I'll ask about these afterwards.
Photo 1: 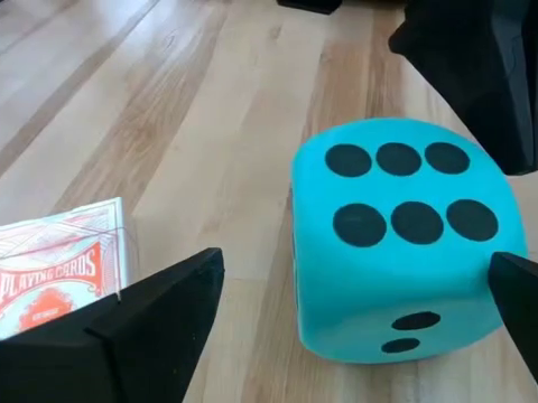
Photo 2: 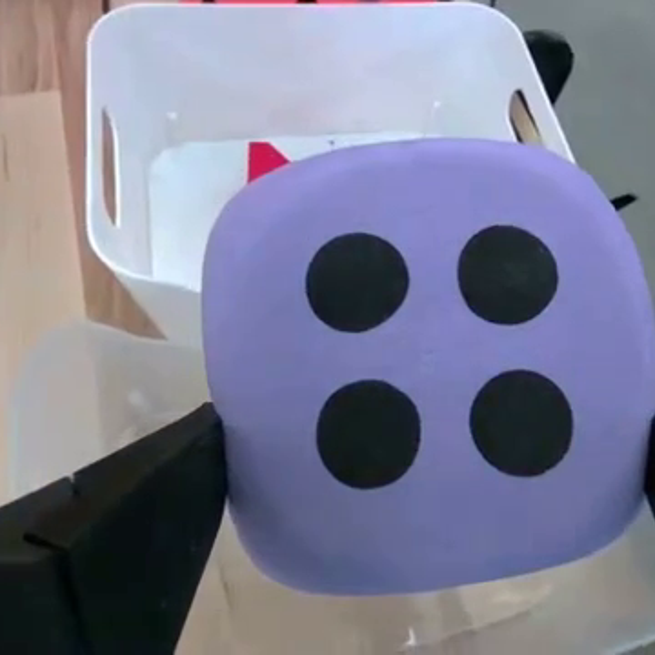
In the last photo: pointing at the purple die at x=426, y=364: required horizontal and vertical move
0.3 centimetres to the left, then 1.6 centimetres up.
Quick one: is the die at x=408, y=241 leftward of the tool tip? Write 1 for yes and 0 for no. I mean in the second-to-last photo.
0
